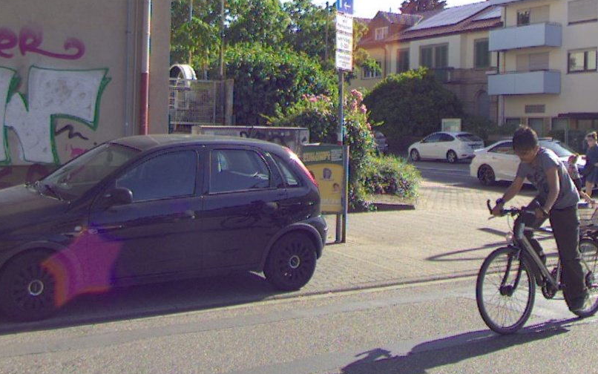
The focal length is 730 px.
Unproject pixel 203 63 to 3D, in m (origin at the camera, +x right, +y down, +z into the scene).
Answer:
(-1.89, -2.33, 14.10)

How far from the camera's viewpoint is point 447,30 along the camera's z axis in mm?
50099

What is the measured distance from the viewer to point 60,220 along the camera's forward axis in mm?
5827

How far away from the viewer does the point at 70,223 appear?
19.4 ft

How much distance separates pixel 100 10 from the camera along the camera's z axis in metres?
10.3

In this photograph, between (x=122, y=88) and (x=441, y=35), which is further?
(x=441, y=35)

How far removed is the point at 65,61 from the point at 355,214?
510 cm

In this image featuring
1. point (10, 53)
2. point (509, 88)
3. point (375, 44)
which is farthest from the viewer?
point (375, 44)

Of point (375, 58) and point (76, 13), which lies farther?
point (375, 58)

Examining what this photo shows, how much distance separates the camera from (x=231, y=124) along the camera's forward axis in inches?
444

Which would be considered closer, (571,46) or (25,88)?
(25,88)

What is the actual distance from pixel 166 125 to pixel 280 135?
1.91m

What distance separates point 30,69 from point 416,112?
35.9m

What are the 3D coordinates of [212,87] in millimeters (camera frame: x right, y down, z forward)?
(-1511, -1661, 12574)

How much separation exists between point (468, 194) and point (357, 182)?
10.1ft

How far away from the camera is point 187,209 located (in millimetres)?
6453

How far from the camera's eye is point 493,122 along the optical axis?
144 ft

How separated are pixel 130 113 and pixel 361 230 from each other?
12.3 feet

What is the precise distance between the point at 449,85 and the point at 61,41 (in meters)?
42.6

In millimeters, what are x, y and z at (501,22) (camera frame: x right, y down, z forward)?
(12444, -9757, 45068)

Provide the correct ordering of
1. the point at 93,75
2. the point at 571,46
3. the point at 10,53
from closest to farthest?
1. the point at 10,53
2. the point at 93,75
3. the point at 571,46

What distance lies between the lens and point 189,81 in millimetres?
12330

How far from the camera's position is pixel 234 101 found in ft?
44.4
